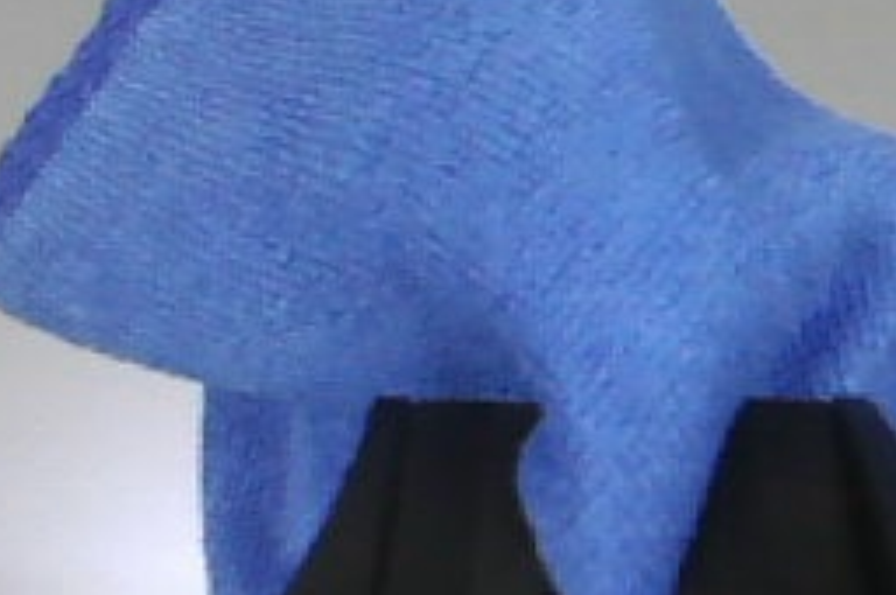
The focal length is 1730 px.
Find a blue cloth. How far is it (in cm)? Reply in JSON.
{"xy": [425, 124], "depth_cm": 12.0}
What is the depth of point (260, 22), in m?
0.128
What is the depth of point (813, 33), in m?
1.177
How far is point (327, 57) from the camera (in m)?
0.125
